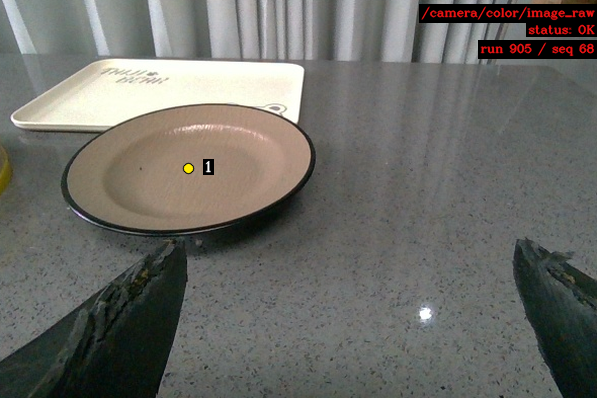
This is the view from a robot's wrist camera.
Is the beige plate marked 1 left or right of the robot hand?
left
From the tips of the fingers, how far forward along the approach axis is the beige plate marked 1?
11.0 inches
